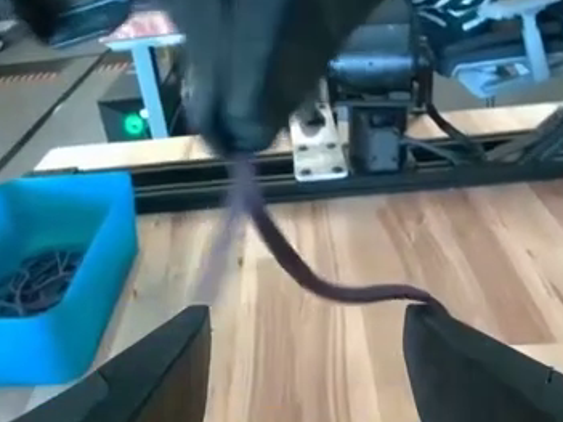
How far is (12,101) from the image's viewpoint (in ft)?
12.19

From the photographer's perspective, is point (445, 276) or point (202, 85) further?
point (445, 276)

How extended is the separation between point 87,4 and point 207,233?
0.32 metres

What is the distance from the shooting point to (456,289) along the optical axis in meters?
0.38

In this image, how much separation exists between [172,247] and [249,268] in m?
0.08

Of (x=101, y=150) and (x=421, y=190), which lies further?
(x=101, y=150)

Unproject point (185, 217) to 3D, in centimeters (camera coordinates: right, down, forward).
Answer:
(-9.4, 0.7, 50.3)

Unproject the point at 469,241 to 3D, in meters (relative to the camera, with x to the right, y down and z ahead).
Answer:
(0.154, 0.025, 0.430)

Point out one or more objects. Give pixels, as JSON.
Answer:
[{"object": "dark rubber band", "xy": [303, 270]}]

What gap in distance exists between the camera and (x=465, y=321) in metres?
0.35

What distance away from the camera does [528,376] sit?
0.07m

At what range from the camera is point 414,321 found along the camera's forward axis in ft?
0.33

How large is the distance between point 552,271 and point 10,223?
45.2 cm

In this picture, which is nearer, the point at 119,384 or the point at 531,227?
the point at 119,384

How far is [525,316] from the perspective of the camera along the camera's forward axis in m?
0.35

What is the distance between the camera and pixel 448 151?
0.51m

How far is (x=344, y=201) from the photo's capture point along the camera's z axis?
50.0 centimetres
